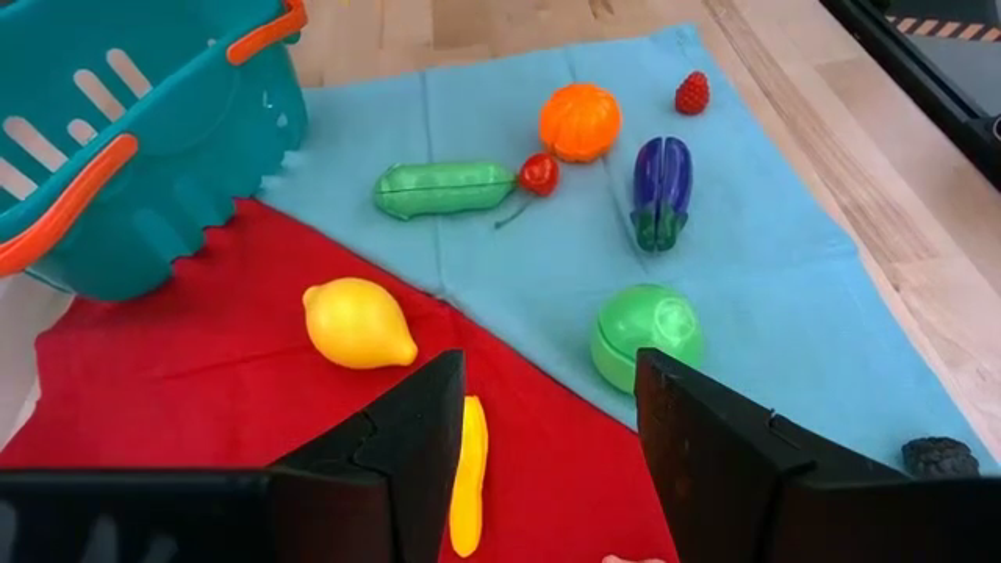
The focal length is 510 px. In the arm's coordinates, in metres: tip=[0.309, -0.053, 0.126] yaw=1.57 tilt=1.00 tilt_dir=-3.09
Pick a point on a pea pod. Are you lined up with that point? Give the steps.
Pea pod: pixel (443, 190)
Spot straight below the gripper: (555, 514)
Error right in the picture ≈ -0.055 m
Error up in the picture ≈ 0.175 m
Picture right, in the arm's axes = (cos(yaw), sin(yaw)) = (cos(1.57), sin(1.57)) = (0.001, 1.000)
Picture up, in the arm's axes = (-sin(yaw), cos(yaw)) = (-1.000, 0.001)
Move = error right · picture right + error up · picture up = -0.055 · (0.001, 1.000) + 0.175 · (-1.000, 0.001) = (-0.175, -0.055) m
New position = tip + move = (0.309, -0.053) + (-0.175, -0.055) = (0.134, -0.108) m
Distance to move = √((-0.175)² + (-0.055)²) = 0.183 m
Lined up (within 0.02 m)? 0.183 ≥ 0.02, so no
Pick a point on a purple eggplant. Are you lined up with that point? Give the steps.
Purple eggplant: pixel (660, 172)
Spot straight below the gripper: (555, 514)
Error right in the picture ≈ 0.069 m
Error up in the picture ≈ 0.170 m
Picture right, in the arm's axes = (cos(yaw), sin(yaw)) = (cos(1.57), sin(1.57)) = (0.001, 1.000)
Picture up, in the arm's axes = (-sin(yaw), cos(yaw)) = (-1.000, 0.001)
Move = error right · picture right + error up · picture up = 0.069 · (0.001, 1.000) + 0.170 · (-1.000, 0.001) = (-0.170, 0.069) m
New position = tip + move = (0.309, -0.053) + (-0.170, 0.069) = (0.139, 0.016) m
Distance to move = √((-0.170)² + 0.069²) = 0.183 m
Lined up (within 0.02 m)? 0.183 ≥ 0.02, so no
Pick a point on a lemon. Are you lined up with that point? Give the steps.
Lemon: pixel (360, 322)
Spot straight below the gripper: (555, 514)
Error right in the picture ≈ -0.086 m
Error up in the picture ≈ 0.080 m
Picture right, in the arm's axes = (cos(yaw), sin(yaw)) = (cos(1.57), sin(1.57)) = (0.001, 1.000)
Picture up, in the arm's axes = (-sin(yaw), cos(yaw)) = (-1.000, 0.001)
Move = error right · picture right + error up · picture up = -0.086 · (0.001, 1.000) + 0.080 · (-1.000, 0.001) = (-0.080, -0.086) m
New position = tip + move = (0.309, -0.053) + (-0.080, -0.086) = (0.229, -0.139) m
Distance to move = √((-0.080)² + (-0.086)²) = 0.117 m
Lined up (within 0.02 m)? 0.117 ≥ 0.02, so no
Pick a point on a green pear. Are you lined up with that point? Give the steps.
Green pear: pixel (648, 332)
Spot straight below the gripper: (555, 514)
Error right in the picture ≈ 0.043 m
Error up in the picture ≈ 0.063 m
Picture right, in the arm's axes = (cos(yaw), sin(yaw)) = (cos(1.57), sin(1.57)) = (0.001, 1.000)
Picture up, in the arm's axes = (-sin(yaw), cos(yaw)) = (-1.000, 0.001)
Move = error right · picture right + error up · picture up = 0.043 · (0.001, 1.000) + 0.063 · (-1.000, 0.001) = (-0.063, 0.043) m
New position = tip + move = (0.309, -0.053) + (-0.063, 0.043) = (0.246, -0.010) m
Distance to move = √((-0.063)² + 0.043²) = 0.076 m
Lined up (within 0.02 m)? 0.076 ≥ 0.02, so no
